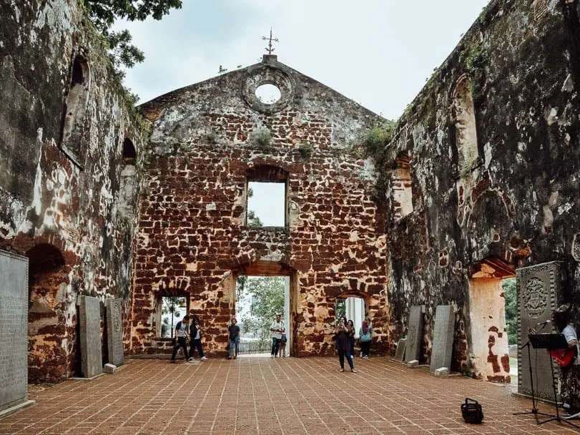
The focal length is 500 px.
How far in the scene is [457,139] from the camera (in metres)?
9.78

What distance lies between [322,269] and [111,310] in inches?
221

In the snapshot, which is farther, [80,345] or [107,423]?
[80,345]

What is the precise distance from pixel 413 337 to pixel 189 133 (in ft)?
26.7

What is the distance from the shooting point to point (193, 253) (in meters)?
13.4

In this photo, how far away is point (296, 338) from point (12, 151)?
28.6 feet

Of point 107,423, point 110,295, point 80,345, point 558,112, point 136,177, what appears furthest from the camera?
point 136,177

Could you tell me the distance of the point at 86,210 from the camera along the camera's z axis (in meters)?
9.57

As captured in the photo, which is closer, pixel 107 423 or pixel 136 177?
pixel 107 423

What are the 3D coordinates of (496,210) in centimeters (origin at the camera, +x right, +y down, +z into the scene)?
(342, -11, 820)

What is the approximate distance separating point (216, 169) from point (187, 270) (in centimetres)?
289

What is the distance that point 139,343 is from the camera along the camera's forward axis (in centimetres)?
1273

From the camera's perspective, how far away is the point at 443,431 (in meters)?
4.89

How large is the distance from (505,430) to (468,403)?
435mm

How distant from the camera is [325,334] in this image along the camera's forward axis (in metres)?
13.4

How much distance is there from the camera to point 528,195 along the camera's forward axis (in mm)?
7250

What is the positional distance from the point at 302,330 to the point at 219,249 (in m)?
3.11

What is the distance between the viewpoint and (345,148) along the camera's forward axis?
14.6 m

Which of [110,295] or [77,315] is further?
[110,295]

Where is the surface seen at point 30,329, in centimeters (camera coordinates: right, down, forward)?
(-428, 185, 830)

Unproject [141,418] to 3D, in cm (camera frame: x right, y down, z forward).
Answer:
(-163, 221, 550)

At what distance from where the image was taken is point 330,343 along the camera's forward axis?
43.9 feet

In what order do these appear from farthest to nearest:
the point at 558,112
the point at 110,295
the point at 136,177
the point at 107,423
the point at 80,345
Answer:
the point at 136,177
the point at 110,295
the point at 80,345
the point at 558,112
the point at 107,423
